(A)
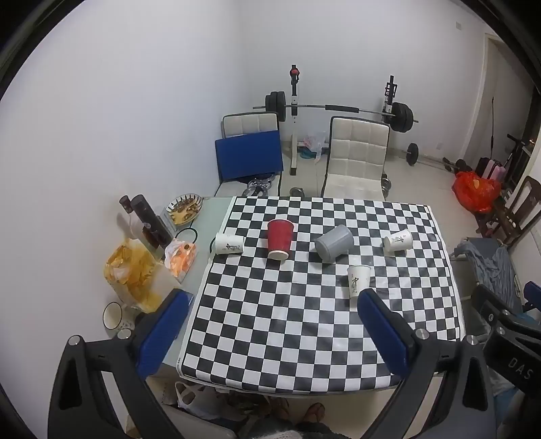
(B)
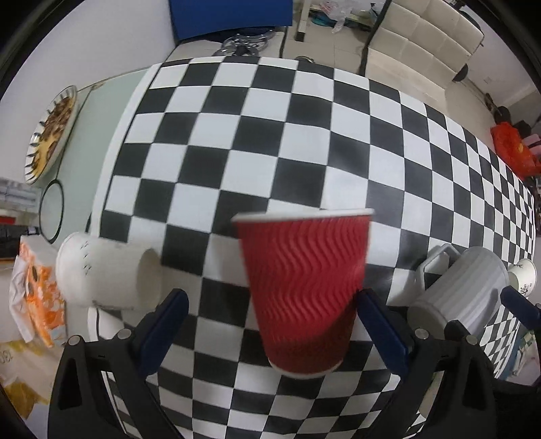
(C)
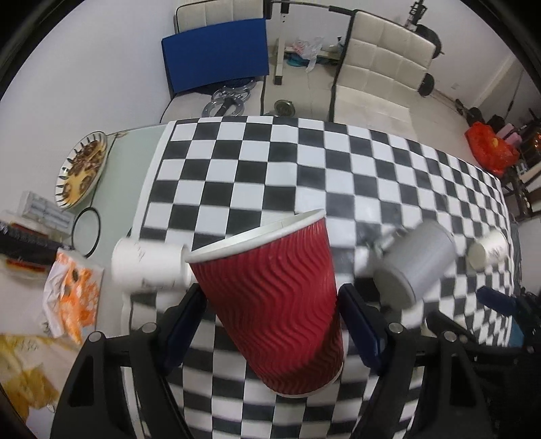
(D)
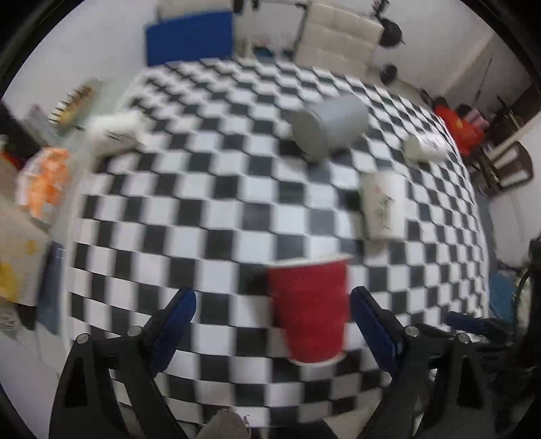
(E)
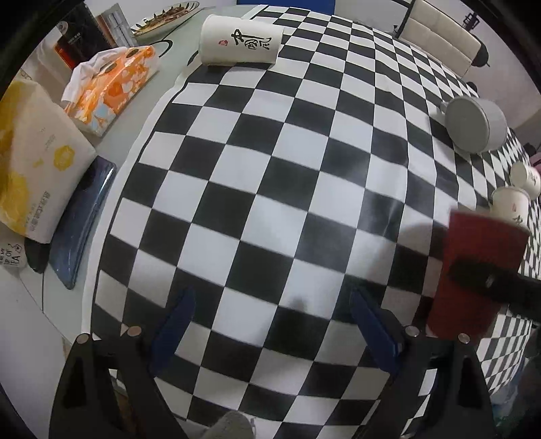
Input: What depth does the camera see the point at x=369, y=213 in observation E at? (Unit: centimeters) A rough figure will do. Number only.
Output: 17
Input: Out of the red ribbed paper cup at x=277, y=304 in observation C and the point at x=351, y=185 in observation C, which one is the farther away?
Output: point at x=351, y=185 in observation C
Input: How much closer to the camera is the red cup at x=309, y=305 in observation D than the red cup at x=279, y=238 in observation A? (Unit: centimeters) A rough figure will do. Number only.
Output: 45
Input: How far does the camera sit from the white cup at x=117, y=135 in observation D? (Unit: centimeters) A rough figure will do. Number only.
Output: 23
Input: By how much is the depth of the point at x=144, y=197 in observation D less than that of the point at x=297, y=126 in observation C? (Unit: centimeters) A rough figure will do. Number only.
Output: 6
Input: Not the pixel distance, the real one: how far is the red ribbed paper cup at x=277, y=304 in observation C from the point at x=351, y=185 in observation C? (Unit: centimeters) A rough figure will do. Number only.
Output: 26
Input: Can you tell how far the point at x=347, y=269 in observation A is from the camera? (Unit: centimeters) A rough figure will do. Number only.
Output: 58
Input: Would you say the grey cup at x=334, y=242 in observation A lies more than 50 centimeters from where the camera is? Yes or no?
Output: Yes
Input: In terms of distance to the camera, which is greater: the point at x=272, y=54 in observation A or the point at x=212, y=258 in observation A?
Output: point at x=272, y=54 in observation A
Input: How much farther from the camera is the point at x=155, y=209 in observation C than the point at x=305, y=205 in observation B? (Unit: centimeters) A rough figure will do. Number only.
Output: 10
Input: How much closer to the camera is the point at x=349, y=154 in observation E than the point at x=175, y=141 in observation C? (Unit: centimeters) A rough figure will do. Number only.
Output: 14
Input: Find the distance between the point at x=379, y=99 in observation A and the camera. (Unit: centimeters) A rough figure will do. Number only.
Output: 181
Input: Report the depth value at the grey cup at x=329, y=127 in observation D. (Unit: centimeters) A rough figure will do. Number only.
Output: 26
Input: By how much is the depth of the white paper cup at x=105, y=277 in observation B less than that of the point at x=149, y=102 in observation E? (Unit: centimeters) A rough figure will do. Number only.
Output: 8
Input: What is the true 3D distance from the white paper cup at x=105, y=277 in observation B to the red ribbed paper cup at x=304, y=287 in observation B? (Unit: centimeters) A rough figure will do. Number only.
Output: 14
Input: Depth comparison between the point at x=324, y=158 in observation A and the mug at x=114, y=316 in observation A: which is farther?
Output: point at x=324, y=158 in observation A
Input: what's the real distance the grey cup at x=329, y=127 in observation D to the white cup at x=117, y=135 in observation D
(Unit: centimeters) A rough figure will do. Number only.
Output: 32
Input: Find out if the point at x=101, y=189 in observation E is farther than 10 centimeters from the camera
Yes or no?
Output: Yes
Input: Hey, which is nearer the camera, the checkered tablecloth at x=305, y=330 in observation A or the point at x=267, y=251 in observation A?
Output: checkered tablecloth at x=305, y=330 in observation A
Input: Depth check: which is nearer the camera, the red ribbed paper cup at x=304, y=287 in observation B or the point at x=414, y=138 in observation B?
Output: red ribbed paper cup at x=304, y=287 in observation B
